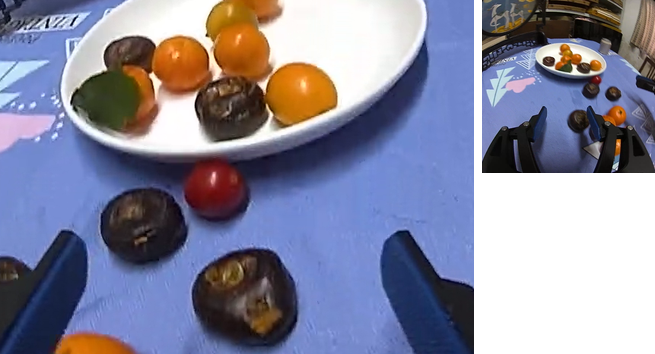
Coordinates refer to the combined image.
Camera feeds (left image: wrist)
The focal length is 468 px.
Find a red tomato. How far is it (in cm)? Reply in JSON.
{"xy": [215, 189], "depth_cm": 21.9}
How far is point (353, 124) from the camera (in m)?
0.260
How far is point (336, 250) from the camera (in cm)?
19.9
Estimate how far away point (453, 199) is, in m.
0.201
